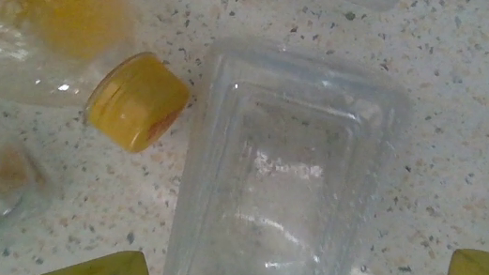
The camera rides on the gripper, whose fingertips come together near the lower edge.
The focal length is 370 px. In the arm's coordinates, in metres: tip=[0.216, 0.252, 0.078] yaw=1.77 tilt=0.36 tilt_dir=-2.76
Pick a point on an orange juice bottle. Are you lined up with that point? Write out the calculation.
Orange juice bottle: pixel (62, 28)
Spot straight below the gripper: (306, 197)
Offset right in the image ≈ -0.072 m
Offset up in the image ≈ 0.064 m
Image right, in the arm's axes = (cos(yaw), sin(yaw)) = (cos(1.77), sin(1.77)) = (-0.198, 0.980)
Image up, in the arm's axes = (-sin(yaw), cos(yaw)) = (-0.980, -0.198)
Move = offset right × image right + offset up × image up = -0.072 × (-0.198, 0.980) + 0.064 × (-0.980, -0.198) = (-0.048, -0.083) m
Goal = tip + move = (0.216, 0.252) + (-0.048, -0.083) = (0.168, 0.169) m
Length of the move = √((-0.048)² + (-0.083)²) = 0.096 m
Lined up (within 0.02 m)? 0.096 ≥ 0.02, so no
